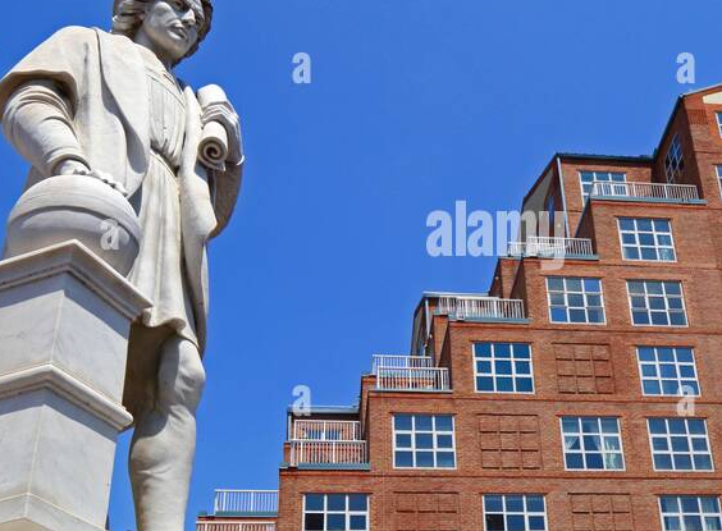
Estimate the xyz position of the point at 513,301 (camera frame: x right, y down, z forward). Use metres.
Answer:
(6.64, 1.55, 43.19)

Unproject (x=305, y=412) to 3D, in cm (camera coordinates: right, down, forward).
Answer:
(-252, 688, 4758)

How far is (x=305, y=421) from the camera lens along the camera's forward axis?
42.8 meters

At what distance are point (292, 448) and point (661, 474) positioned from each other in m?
14.5

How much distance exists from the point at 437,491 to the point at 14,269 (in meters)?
34.8

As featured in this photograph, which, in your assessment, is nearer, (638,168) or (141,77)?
(141,77)

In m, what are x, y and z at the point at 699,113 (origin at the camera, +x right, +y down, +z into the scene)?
(16.78, -7.59, 48.57)

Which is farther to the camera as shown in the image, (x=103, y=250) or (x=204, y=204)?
(x=204, y=204)

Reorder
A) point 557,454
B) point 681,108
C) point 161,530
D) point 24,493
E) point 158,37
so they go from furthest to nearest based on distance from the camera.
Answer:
point 681,108
point 557,454
point 158,37
point 161,530
point 24,493

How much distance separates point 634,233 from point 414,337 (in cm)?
1647

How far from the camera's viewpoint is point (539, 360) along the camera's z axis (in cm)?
4103

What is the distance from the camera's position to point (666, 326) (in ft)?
138

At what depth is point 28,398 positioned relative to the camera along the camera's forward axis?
4114 mm

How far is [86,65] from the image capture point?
17.5 feet

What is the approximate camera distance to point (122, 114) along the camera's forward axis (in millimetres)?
5264

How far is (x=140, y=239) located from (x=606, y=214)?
41.9 metres

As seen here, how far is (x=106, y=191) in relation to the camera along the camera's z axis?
4.64 meters

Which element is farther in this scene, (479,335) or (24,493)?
(479,335)

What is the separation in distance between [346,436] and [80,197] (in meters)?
39.4

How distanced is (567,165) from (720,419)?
1774cm

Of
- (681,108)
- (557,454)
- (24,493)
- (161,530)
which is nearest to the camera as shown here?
(24,493)

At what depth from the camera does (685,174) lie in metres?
48.5

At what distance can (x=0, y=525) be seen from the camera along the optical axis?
379 cm
